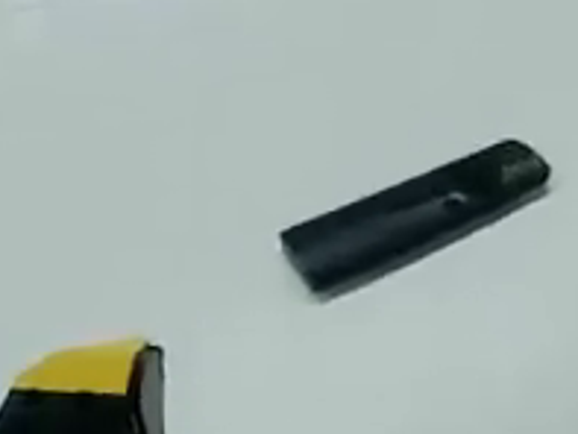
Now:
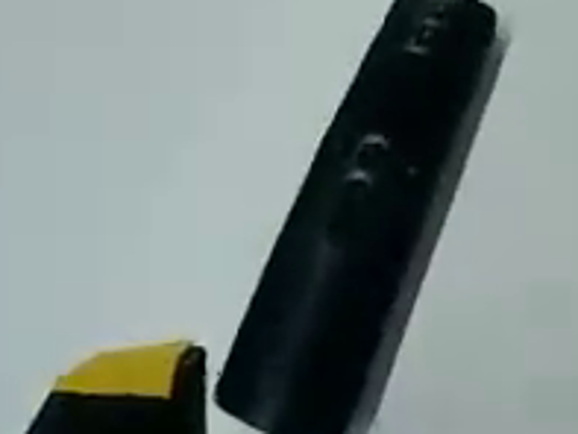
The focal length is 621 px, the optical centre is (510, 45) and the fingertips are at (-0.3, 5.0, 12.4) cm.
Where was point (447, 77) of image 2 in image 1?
[502, 188]
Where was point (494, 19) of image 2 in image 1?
[548, 176]
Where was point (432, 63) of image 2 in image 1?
[504, 178]
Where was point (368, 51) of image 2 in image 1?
[477, 152]
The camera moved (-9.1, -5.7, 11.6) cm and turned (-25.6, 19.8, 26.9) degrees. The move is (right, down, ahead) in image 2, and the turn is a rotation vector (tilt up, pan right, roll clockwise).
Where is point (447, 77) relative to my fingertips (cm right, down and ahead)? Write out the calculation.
In image 1: (502, 188)
Lens distortion: small
Without the rotation = (502, 188) rotated by (25.6, -19.8, -26.9) degrees = (286, -46)
Disparity in x = 286 − 447 = -161 px
Pixels from centre = 286 − 510 = -224 px
Depth = (focal length × move right − pixels from centre × move ahead) / disparity = (621 × (-9.1) − (-224) × 11.6) / (-161) = (-5651.1 − (-2598.4)) / (-161) = -3052.7 / (-161) = 19.0 cm
Right of the camera = (x − centre x) × depth / focal length = (447 − 510) × 19.0 / 621 = -1.9 cm
Down from the camera = (y − centre y) × depth / focal length = (77 − 45) × 19.0 / 621 = 1.0 cm
From the fingertips = (right, down, depth) − fingertips = (-1.9, 1.0, 19.0) − (-0.3, 5.0, 12.4) = (-1.6, -4.0, 6.6) cm
Is that point where the fingertips would close? no
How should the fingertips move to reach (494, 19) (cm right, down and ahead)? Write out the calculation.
In image 1: (548, 176)
Lens distortion: small
Without the rotation = (548, 176) rotated by (25.6, -19.8, -26.9) degrees = (323, -79)
Disparity in x = 323 − 494 = -171 px
Pixels from centre = 323 − 510 = -187 px
Depth = (focal length × move right − pixels from centre × move ahead) / disparity = (621 × (-9.1) − (-187) × 11.6) / (-171) = (-5651.1 − (-2169.2)) / (-171) = -3481.9 / (-171) = 20.4 cm
Right of the camera = (x − centre x) × depth / focal length = (494 − 510) × 20.4 / 621 = -0.5 cm
Down from the camera = (y − centre y) × depth / focal length = (19 − 45) × 20.4 / 621 = -0.9 cm
From the fingertips = (right, down, depth) − fingertips = (-0.5, -0.9, 20.4) − (-0.3, 5.0, 12.4) = (-0.2, -5.9, 8.0) cm
Is that point where the fingertips would close? no
